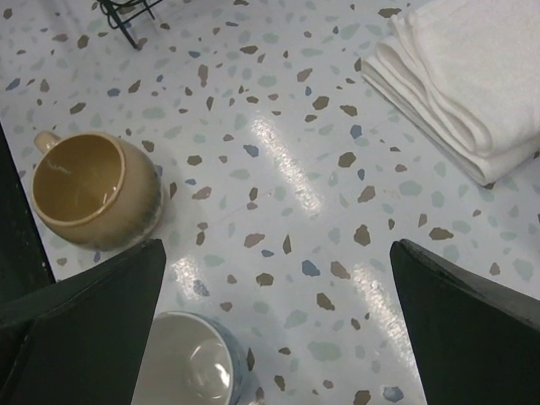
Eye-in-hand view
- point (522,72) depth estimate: 35.6cm
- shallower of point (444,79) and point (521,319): point (521,319)
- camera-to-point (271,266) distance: 36.5cm
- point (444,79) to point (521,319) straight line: 34.5cm
